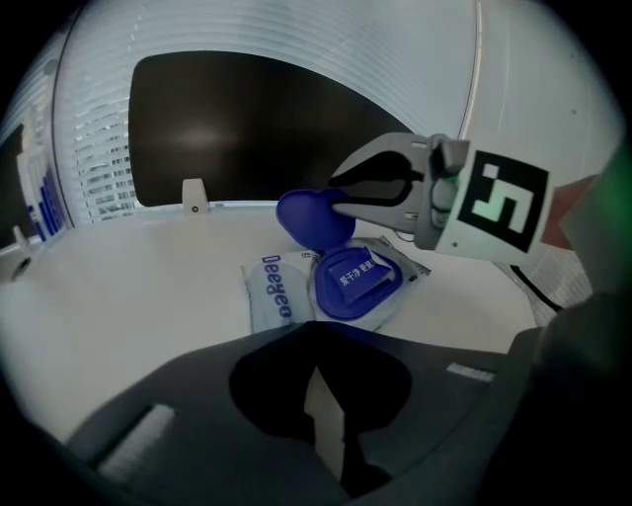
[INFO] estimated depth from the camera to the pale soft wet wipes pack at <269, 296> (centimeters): 11.1
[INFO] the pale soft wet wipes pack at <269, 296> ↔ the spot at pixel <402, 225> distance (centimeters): 13.6
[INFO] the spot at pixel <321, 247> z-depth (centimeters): 17.2
